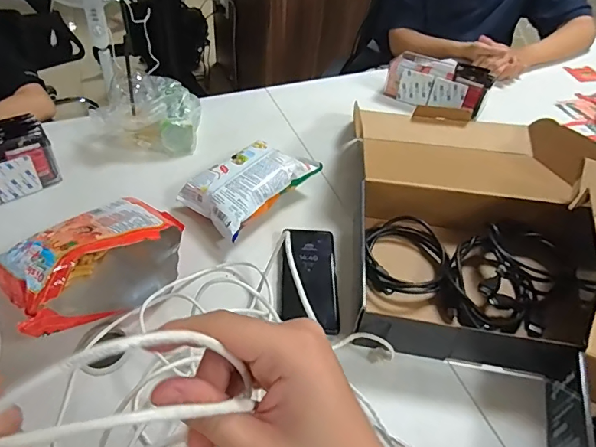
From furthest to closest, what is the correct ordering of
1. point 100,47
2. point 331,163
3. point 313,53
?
1. point 313,53
2. point 100,47
3. point 331,163

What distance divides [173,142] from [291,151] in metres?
0.226

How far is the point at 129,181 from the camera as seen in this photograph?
756mm

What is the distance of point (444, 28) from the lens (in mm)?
1293

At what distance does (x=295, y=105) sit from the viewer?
96.5 cm

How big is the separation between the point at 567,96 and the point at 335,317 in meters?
0.823

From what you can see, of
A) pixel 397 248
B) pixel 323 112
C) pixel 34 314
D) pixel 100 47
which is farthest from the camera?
pixel 100 47

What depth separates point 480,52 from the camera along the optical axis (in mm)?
1069

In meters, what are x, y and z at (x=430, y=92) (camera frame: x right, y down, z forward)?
(0.275, -0.280, 0.942)

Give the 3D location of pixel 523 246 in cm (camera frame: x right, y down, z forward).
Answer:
(33.5, 3.0, 70.9)

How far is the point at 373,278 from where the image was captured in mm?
634

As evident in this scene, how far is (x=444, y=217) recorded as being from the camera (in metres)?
0.700

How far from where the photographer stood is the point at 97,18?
63.13 inches

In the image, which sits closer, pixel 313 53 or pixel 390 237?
pixel 390 237

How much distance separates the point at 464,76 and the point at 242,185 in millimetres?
540

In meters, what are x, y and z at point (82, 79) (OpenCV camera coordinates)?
(-1.267, -0.845, 2.376)

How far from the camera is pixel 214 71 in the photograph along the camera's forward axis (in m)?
2.501

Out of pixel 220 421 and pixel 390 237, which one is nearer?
pixel 220 421

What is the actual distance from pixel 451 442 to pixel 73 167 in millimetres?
710

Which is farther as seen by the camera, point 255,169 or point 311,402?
point 255,169

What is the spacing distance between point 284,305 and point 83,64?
7.787ft

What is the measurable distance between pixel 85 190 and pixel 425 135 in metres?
0.654

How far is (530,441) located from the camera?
0.522 meters
